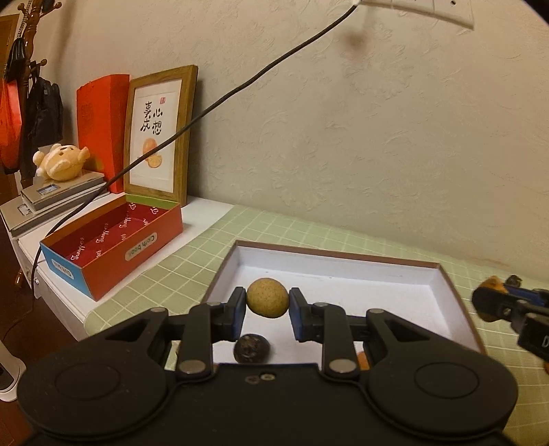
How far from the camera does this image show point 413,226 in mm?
480

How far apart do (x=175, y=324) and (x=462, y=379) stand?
0.101 meters

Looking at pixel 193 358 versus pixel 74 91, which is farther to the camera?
pixel 74 91

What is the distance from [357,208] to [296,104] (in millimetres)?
252

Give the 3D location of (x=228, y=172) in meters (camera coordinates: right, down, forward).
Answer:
(-0.101, -0.146, 0.603)

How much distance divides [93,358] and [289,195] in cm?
53.5

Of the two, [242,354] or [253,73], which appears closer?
[242,354]

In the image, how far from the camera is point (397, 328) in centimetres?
8.3

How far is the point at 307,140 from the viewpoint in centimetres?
49.8

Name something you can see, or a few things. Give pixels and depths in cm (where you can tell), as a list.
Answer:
- round tan fruit (268, 297): 13.5 cm
- white tray (343, 270): 37.1 cm
- green checked mat (192, 260): 40.5 cm
- dark round fruit (251, 347): 24.0 cm
- cable (239, 89)

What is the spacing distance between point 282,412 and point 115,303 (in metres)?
0.338

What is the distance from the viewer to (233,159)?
0.582m

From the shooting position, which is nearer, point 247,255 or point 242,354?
point 242,354

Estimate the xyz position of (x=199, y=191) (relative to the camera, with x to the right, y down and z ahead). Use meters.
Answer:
(-0.188, -0.112, 0.659)

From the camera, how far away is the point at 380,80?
388 mm

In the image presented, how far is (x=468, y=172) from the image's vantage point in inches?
15.14

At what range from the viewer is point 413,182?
44.5 cm

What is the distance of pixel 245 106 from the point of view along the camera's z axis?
1.690ft
